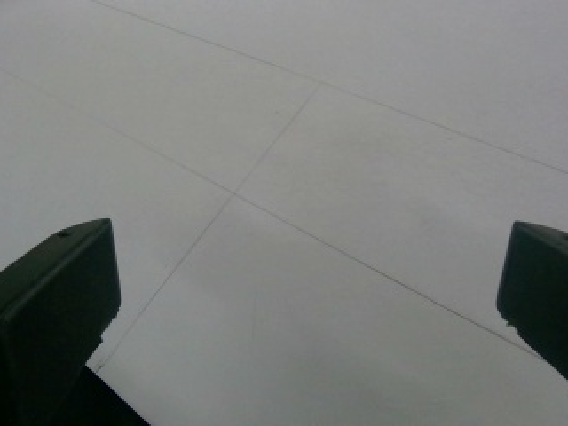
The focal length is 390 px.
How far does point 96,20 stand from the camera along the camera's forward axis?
30.0 cm

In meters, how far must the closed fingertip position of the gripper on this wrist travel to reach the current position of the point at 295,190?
0.10

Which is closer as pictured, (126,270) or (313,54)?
(126,270)

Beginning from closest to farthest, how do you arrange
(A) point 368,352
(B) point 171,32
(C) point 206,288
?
(A) point 368,352 < (C) point 206,288 < (B) point 171,32

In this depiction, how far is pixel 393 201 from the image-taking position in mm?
197

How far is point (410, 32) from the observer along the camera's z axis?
9.93 inches

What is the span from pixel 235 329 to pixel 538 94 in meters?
0.21

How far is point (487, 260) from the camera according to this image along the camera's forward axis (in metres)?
0.18

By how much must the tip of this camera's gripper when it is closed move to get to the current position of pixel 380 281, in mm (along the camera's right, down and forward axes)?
(39, 25, 65)

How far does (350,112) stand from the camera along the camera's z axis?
227 mm

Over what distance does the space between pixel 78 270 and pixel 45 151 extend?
0.683ft

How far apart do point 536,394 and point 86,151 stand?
0.26 metres

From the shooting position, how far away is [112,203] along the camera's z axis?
21.5cm

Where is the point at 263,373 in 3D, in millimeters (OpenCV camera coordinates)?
(-9, 69, 165)

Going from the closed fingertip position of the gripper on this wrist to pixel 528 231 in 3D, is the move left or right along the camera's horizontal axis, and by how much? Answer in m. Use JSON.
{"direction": "right", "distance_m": 0.048}

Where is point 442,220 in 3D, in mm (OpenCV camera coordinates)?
(77, 4, 189)

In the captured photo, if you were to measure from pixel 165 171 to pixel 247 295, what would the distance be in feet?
0.30

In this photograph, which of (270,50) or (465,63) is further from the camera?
(270,50)

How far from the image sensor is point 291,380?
0.16 m

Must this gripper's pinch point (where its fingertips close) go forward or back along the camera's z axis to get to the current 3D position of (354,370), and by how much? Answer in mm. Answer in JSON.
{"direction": "forward", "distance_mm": 49}

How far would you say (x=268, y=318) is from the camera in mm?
176

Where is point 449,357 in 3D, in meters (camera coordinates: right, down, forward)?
(0.068, 0.059, 0.160)

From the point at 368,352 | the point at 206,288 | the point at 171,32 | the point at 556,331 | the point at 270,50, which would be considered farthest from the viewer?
the point at 171,32

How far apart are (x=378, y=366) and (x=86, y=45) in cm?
29.7

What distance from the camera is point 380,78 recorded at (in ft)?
0.78

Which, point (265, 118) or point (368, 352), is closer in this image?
point (368, 352)

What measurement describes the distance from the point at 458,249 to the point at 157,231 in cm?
15.0
